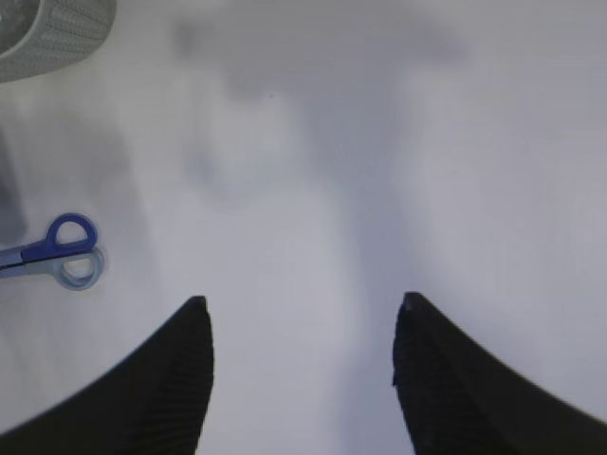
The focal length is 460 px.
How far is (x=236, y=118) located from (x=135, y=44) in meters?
0.080

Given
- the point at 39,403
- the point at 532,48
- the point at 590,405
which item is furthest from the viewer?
the point at 39,403

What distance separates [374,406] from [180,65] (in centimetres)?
26.7

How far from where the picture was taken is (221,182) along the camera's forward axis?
1.030 feet

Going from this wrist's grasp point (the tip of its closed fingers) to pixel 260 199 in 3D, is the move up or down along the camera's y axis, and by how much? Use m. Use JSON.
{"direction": "up", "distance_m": 0.032}

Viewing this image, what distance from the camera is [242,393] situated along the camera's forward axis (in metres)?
0.335

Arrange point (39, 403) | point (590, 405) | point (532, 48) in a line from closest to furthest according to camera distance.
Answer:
point (532, 48) → point (590, 405) → point (39, 403)

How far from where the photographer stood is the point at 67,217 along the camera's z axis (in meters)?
0.323

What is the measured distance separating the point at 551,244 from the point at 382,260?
0.109 meters

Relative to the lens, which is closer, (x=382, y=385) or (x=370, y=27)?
(x=370, y=27)

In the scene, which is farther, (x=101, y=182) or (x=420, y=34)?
(x=101, y=182)

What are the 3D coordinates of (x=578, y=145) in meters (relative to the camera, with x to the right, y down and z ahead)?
(0.171, -0.041, 0.295)

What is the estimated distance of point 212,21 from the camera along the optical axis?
0.299 meters

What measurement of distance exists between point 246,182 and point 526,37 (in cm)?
19.8

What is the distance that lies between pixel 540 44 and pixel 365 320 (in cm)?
20.8

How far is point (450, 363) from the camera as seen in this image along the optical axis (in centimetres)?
8.4

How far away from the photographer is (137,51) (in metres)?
0.304

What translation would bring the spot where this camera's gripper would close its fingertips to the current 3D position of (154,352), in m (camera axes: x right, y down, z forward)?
(-0.028, 0.002, -0.032)

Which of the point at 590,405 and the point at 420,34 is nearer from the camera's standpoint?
the point at 420,34

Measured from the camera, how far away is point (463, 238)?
30.9 cm

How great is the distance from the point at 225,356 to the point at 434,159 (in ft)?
0.652

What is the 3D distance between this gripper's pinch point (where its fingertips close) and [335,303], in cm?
20.5

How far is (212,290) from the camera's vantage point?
325 mm

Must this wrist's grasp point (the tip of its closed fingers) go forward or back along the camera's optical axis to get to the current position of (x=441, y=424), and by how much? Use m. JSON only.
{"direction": "back", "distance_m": 0.033}

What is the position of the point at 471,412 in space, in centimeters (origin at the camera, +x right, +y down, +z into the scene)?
(2.6, 3.1, 7.3)

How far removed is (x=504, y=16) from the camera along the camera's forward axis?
0.940ft

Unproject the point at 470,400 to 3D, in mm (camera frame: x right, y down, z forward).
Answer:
(26, 30, 73)
